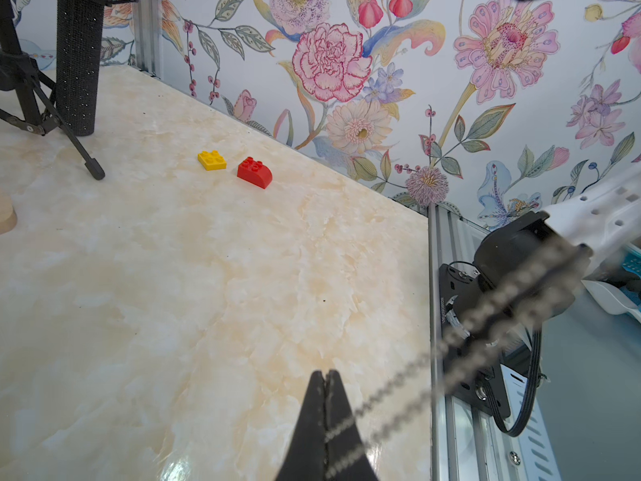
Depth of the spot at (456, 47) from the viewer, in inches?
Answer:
Depth: 18.0 inches.
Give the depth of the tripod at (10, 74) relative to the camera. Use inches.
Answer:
Close to 10.9 inches.
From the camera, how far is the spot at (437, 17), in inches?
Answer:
The depth is 17.5 inches.
